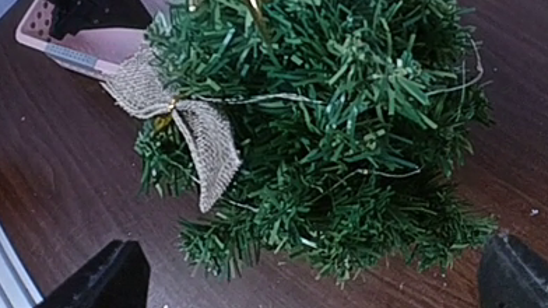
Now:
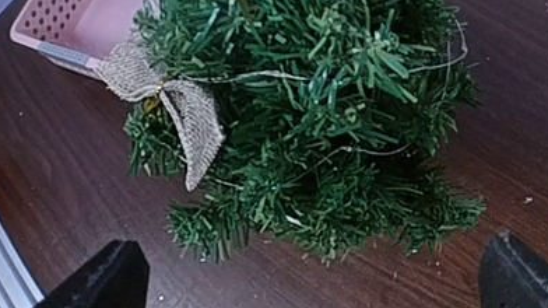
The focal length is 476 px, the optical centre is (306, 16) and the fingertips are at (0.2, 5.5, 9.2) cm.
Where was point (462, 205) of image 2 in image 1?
[474, 224]
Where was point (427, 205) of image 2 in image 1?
[438, 223]
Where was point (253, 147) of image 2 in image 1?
[269, 170]
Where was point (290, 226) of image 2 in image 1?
[304, 247]
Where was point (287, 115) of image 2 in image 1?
[304, 138]
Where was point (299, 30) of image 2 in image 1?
[318, 53]
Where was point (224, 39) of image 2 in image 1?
[239, 60]
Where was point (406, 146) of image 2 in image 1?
[421, 167]
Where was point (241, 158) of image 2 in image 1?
[257, 182]
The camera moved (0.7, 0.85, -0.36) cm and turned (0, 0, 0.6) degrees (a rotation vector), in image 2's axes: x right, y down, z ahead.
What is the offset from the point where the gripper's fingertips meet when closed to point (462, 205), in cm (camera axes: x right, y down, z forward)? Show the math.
In image 1: (474, 224)
Lens distortion: too large to triangulate
Depth by eye ≈ 21.5 cm
Right of the camera ≈ 7.8 cm
Down from the camera ≈ 9.4 cm
From the fingertips = (right, down, depth) - fingertips = (7.8, 9.4, 21.5) - (0.2, 5.5, 9.2) = (7.6, 3.9, 12.3) cm
Would the fingertips close on that exact spot? no
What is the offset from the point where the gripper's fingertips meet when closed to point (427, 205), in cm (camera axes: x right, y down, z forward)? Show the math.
In image 1: (438, 223)
Lens distortion: too large to triangulate
Depth by eye ≈ 21.4 cm
Right of the camera ≈ 5.9 cm
Down from the camera ≈ 9.2 cm
From the fingertips = (right, down, depth) - fingertips = (5.9, 9.2, 21.4) - (0.2, 5.5, 9.2) = (5.7, 3.7, 12.2) cm
Would the fingertips close on that exact spot? no
